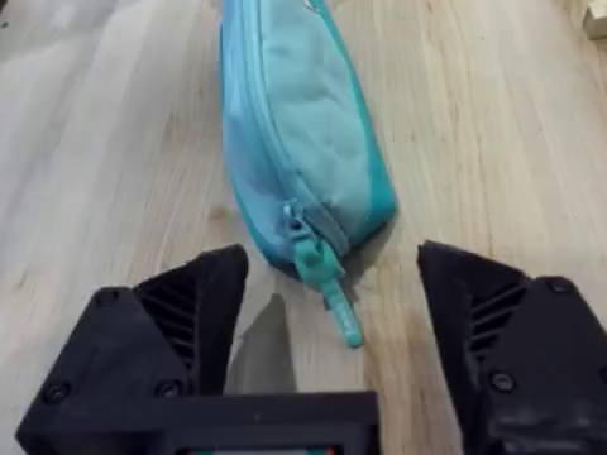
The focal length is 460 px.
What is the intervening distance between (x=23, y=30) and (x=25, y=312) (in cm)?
32.9

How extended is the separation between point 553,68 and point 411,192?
116mm

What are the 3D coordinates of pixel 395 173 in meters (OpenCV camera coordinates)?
(0.051, -0.030, 0.256)

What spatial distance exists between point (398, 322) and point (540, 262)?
0.233 ft

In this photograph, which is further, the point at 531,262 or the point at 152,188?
the point at 152,188

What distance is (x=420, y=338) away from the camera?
0.206 meters

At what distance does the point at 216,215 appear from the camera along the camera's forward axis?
0.911 ft

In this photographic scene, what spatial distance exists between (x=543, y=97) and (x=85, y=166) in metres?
0.302

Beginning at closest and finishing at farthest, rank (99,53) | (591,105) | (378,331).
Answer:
(378,331)
(591,105)
(99,53)

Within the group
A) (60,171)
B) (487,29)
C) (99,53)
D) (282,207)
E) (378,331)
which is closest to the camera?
(282,207)

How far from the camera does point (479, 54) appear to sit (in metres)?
0.284

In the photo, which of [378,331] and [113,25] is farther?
[113,25]

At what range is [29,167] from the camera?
0.353 meters

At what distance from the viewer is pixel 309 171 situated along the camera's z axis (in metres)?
0.188

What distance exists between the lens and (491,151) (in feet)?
0.806

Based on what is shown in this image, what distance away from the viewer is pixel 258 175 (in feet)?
0.632

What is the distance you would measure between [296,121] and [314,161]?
18 mm

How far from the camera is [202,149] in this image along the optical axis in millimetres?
310

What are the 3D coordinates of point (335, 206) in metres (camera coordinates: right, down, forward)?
(0.014, -0.009, 0.194)

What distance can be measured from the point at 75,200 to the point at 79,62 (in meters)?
0.159

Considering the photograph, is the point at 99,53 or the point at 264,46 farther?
the point at 99,53

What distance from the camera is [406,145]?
0.264m

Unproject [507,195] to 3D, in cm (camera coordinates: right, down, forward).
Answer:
(10.4, -1.6, 23.0)
